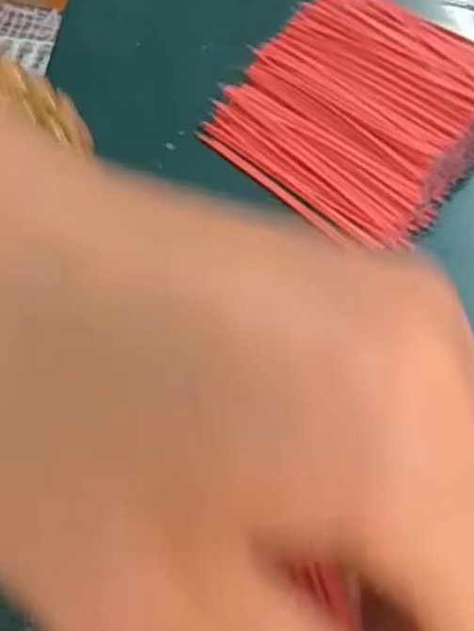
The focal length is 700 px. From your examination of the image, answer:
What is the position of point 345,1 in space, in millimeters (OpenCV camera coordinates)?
(42, -121, 256)

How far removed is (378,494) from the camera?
76 mm

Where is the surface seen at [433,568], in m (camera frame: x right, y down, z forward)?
(0.022, 0.027, 0.081)

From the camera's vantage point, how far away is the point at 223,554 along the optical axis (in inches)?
3.50

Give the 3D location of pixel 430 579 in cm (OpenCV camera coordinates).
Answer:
(2.2, 2.9, 8.2)

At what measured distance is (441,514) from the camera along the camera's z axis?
78 millimetres

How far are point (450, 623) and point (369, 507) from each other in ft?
0.062

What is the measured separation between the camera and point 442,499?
77 mm

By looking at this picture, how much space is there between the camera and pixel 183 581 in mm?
91

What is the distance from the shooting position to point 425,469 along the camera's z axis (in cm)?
7.5

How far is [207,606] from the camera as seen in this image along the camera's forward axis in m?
0.092

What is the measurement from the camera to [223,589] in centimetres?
9.1

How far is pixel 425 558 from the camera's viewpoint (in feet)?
0.264
